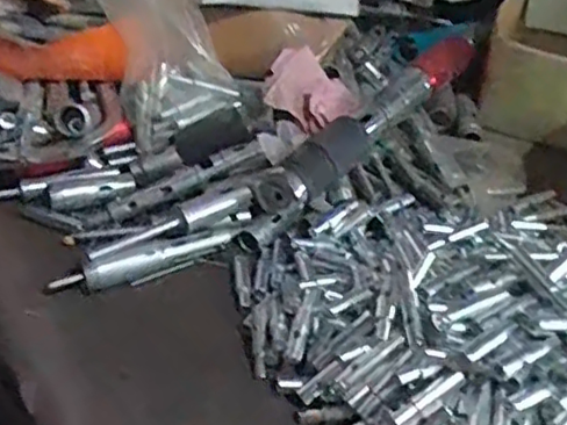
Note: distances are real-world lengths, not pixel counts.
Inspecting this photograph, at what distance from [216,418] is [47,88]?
0.31 metres

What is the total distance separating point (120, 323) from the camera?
486 mm

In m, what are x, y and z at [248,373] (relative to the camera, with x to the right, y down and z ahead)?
(-0.023, 0.106, 0.474)

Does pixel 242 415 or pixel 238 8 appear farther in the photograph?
pixel 238 8

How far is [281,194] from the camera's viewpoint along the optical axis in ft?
1.86

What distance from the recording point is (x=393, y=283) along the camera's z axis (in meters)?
0.47

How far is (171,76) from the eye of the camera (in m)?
0.61

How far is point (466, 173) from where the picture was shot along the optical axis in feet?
2.09

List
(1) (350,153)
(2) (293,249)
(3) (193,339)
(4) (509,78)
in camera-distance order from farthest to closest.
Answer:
(4) (509,78) → (1) (350,153) → (2) (293,249) → (3) (193,339)

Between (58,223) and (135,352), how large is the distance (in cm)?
15.0

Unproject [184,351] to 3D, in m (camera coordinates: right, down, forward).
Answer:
(-0.066, 0.093, 0.481)

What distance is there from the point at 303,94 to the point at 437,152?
13.2 cm

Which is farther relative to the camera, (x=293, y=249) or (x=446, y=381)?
(x=293, y=249)

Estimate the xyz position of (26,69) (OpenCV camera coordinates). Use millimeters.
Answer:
(-201, -112, 561)

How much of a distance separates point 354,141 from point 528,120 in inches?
8.05

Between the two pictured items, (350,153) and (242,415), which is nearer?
(242,415)

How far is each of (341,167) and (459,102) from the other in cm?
19.0

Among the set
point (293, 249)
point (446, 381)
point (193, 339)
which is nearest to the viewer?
point (446, 381)

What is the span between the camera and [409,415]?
41.9 centimetres

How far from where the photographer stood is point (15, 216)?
1.894ft

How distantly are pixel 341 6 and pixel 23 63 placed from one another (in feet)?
0.98

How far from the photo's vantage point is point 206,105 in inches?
24.48

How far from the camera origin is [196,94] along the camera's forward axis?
2.051ft
